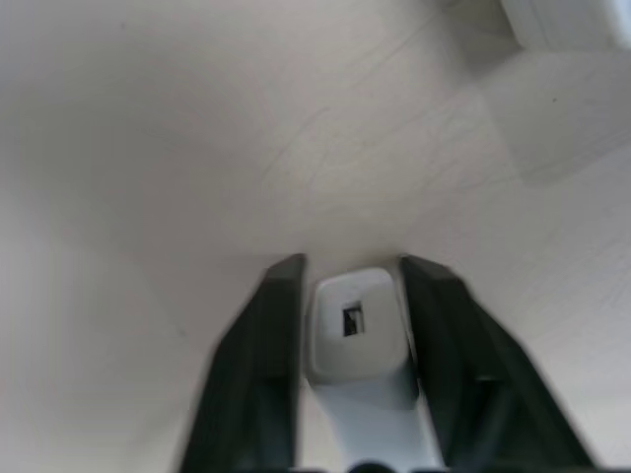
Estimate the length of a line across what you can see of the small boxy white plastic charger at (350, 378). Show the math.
Actual size ≈ 2.2 cm
Edge pixels: (312, 388), (412, 364)
Apparent size = √((412 - 312)² + (388 - 364)²) = 103 px
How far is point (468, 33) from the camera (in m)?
0.08
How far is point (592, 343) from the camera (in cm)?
11.8
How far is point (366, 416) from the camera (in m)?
0.09
